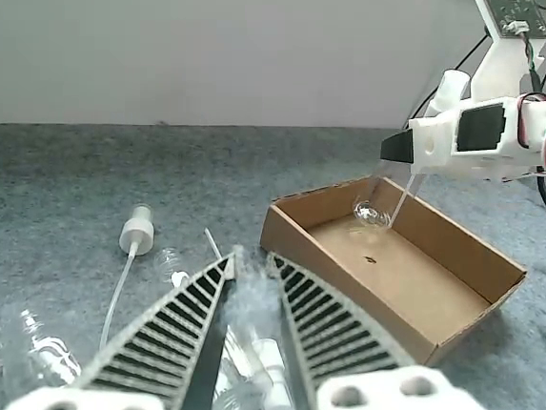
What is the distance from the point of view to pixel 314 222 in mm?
396

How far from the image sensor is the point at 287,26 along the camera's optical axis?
0.500 metres

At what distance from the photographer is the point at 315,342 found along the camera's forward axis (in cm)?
9.4

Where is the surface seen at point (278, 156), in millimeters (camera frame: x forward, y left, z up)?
(506, -7, 57)

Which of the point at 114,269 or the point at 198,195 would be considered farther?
the point at 198,195

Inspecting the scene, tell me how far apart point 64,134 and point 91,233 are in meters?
0.155

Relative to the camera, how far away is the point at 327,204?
1.294 feet

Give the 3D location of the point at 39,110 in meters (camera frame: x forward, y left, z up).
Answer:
(0.422, 0.231, 0.094)

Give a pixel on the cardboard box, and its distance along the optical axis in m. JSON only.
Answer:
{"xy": [453, 246], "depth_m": 0.389}

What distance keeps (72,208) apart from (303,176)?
0.796 feet

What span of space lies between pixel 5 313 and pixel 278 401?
0.163 meters

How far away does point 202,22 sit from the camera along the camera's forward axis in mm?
450

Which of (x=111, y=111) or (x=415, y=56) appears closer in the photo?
(x=111, y=111)

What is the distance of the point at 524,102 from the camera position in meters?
0.231

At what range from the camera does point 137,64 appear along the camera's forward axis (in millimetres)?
443

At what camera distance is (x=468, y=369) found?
301 mm

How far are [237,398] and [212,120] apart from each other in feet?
1.197

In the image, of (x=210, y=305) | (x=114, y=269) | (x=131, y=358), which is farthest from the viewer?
(x=114, y=269)
